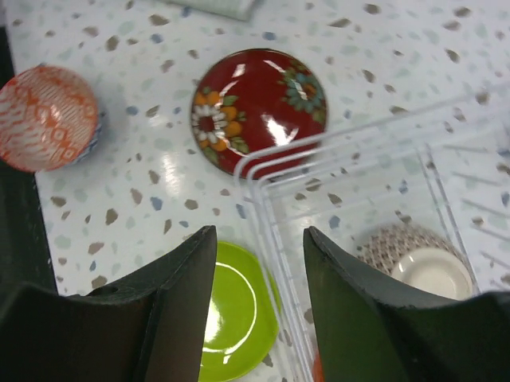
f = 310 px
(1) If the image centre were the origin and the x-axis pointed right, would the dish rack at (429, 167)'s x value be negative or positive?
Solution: Positive
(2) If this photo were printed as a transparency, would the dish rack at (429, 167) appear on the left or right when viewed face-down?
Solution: Left
